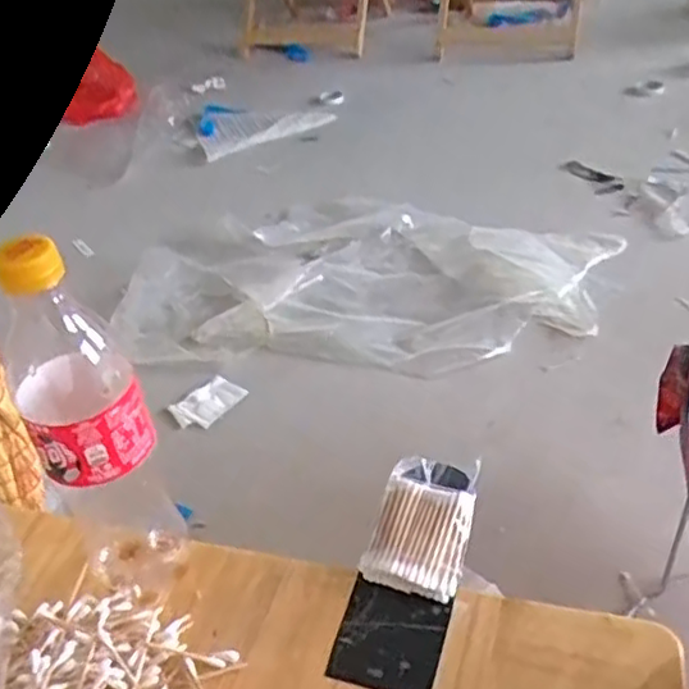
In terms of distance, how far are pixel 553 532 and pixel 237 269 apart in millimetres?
795

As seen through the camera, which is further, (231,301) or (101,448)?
(231,301)

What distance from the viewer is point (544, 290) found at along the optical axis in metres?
1.440

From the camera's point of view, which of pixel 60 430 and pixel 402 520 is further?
pixel 402 520

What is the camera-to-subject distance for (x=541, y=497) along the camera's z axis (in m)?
1.145

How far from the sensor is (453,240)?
154.2 cm

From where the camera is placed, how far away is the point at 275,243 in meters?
1.571

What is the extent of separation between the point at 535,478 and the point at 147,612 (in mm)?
818

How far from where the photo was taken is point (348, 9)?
89.20 inches

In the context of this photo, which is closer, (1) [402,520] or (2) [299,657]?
(2) [299,657]

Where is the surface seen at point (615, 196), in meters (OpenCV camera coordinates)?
(0.579, -0.316, 1.653)

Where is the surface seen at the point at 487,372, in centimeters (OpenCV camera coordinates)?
(24.6, 4.8, 132.7)

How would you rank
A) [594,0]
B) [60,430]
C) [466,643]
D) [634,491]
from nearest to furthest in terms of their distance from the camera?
[60,430] → [466,643] → [634,491] → [594,0]

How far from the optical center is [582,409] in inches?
49.66

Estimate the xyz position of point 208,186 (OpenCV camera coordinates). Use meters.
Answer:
(-0.314, -0.364, 1.773)

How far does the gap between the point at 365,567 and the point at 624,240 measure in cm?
122.5

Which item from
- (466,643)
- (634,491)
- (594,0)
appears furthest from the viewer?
(594,0)

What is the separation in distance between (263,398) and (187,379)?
14.5cm

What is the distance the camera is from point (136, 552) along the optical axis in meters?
0.497

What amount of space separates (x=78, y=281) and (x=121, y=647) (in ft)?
4.193

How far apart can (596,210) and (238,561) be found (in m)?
1.466

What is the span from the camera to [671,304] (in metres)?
1.399

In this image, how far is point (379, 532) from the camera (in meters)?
0.493
